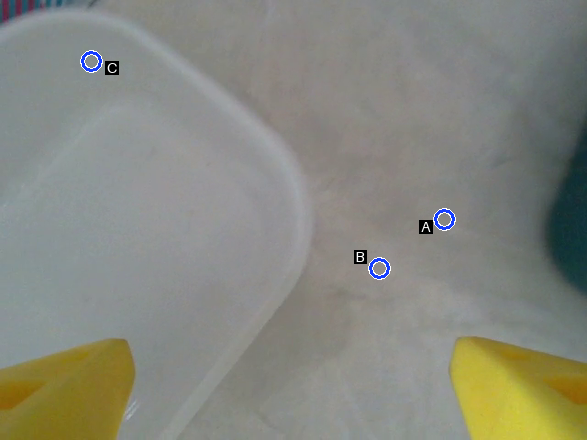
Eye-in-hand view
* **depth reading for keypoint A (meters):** 0.21
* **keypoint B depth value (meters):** 0.21
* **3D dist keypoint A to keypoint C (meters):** 0.23
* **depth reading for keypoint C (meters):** 0.22
